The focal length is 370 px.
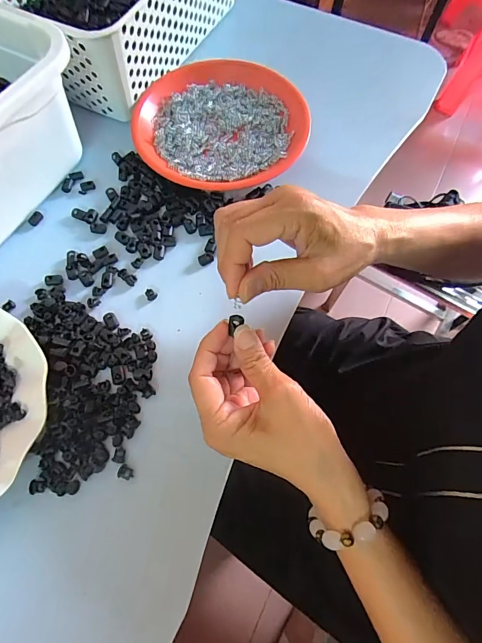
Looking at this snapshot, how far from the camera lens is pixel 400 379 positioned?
434 mm

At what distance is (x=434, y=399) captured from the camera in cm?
40.0

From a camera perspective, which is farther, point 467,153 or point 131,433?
point 467,153

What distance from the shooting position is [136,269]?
1.172ft

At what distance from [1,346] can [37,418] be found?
7.6 centimetres

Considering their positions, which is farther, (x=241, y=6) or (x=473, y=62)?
(x=473, y=62)

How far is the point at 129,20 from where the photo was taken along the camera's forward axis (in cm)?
33.9

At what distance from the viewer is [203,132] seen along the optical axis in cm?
41.6

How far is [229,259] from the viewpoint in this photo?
0.245 meters

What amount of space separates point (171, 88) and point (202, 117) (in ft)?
0.181

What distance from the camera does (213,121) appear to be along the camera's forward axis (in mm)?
424

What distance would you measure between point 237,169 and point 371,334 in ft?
0.929

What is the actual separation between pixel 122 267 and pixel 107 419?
0.145 m

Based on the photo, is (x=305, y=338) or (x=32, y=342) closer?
(x=32, y=342)

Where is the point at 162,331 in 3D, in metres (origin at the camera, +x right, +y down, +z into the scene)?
(-0.073, 0.009, 0.337)

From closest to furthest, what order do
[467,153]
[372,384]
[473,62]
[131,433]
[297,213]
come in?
[297,213] → [131,433] → [372,384] → [473,62] → [467,153]

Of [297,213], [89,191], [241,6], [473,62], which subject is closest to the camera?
[297,213]

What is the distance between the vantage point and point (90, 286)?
34.7 cm

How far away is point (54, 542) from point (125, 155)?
375mm

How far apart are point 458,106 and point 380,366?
128.9 cm

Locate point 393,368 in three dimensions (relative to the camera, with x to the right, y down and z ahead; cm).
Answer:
(17.6, 5.3, 44.6)

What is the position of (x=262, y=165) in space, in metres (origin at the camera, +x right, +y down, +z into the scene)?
(0.023, -0.173, 0.401)

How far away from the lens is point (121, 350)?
0.322 metres
